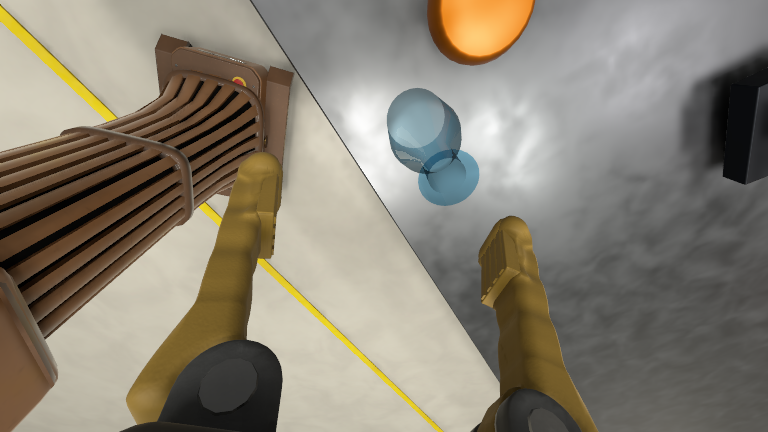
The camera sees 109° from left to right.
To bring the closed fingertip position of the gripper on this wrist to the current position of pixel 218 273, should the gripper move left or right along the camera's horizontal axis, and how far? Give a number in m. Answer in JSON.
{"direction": "left", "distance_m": 0.044}

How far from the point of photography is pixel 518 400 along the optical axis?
61 mm

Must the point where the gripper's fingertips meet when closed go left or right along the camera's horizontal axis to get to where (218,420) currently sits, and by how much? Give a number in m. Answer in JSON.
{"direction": "left", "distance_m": 0.029}

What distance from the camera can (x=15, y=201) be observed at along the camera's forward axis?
16.03 inches

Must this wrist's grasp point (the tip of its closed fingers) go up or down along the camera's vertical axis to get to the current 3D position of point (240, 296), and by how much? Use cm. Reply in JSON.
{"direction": "down", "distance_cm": 2.3}

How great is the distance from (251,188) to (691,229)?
2.219 ft

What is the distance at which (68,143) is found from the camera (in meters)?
0.56

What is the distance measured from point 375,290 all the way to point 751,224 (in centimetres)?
154.7

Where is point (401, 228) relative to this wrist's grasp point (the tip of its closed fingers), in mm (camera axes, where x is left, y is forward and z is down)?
(-26, 317, 23)

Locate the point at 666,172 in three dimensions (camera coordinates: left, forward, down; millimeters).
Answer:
(-419, 413, -65)

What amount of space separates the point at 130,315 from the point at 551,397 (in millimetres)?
2546

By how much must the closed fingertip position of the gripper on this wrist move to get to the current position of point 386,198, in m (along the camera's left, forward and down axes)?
(-0.001, 0.287, -0.024)

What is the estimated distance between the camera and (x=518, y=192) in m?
0.42

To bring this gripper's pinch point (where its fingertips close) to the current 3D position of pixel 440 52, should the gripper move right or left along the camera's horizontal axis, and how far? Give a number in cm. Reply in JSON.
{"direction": "right", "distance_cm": 6.3}

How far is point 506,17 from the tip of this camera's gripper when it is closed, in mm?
278

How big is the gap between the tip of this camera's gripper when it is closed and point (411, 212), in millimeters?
304

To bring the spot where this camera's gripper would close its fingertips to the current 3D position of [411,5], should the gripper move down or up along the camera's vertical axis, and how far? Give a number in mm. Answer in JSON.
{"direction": "up", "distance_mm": 225}

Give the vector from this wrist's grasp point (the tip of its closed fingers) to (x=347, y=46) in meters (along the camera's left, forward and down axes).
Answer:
(0.045, 0.184, -0.192)

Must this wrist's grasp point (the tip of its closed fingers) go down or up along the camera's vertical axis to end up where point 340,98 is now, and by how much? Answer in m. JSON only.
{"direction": "up", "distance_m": 0.144}

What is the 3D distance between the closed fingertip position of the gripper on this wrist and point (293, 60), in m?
0.28
